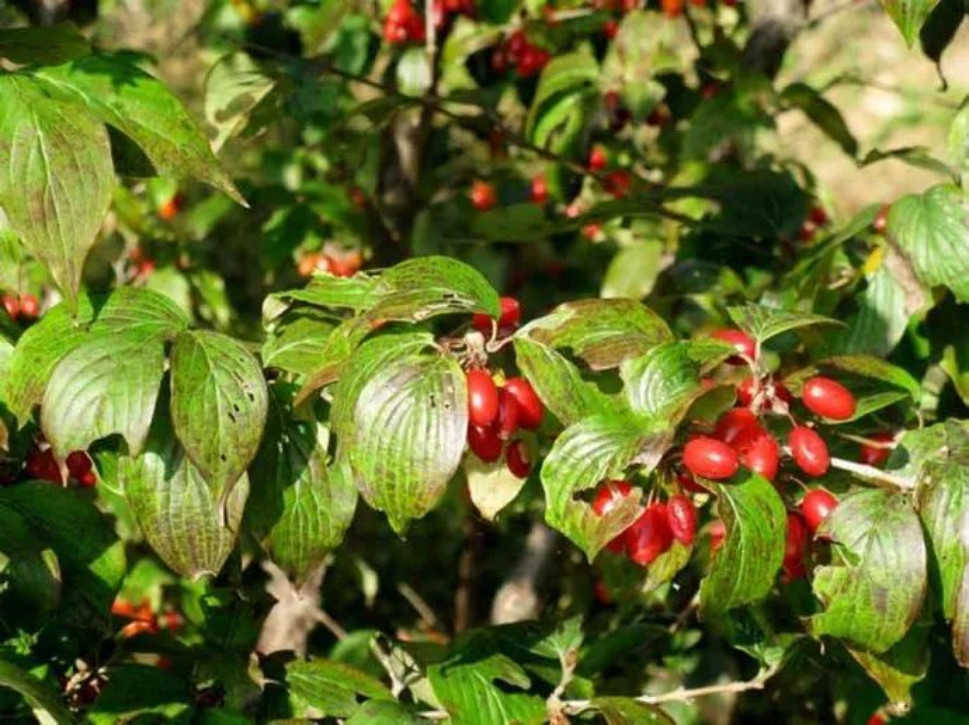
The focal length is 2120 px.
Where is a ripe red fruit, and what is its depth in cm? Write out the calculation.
Location: (649, 536)
Edge pixels: (638, 562), (662, 503)
Apparent span = sqrt((662 - 638)^2 + (562 - 503)^2) = 64 px
Physical span ≈ 1.7 cm
Distance from the camera = focal length * physical span / apparent span = 2120 * 1.7 / 64 = 56.3 cm
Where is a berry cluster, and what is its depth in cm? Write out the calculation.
Location: (500, 402)
Edge pixels: (502, 298), (511, 472)
Apparent span = sqrt((511 - 502)^2 + (472 - 298)^2) = 174 px
Physical span ≈ 4.6 cm
Distance from the camera = focal length * physical span / apparent span = 2120 * 4.6 / 174 = 56.0 cm
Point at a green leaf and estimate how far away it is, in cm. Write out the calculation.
Location: (143, 115)
Edge pixels: (72, 62), (245, 200)
Apparent span = sqrt((245 - 72)^2 + (200 - 62)^2) = 221 px
Physical span ≈ 6.1 cm
Distance from the camera = focal length * physical span / apparent span = 2120 * 6.1 / 221 = 58.5 cm
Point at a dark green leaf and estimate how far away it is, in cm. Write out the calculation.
Location: (871, 571)
Edge pixels: (862, 648), (881, 489)
Apparent span = sqrt((881 - 862)^2 + (648 - 489)^2) = 160 px
Physical span ≈ 4.3 cm
Distance from the camera = focal length * physical span / apparent span = 2120 * 4.3 / 160 = 57.0 cm
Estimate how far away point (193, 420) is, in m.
0.535
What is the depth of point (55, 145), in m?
0.550
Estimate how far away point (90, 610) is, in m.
0.611
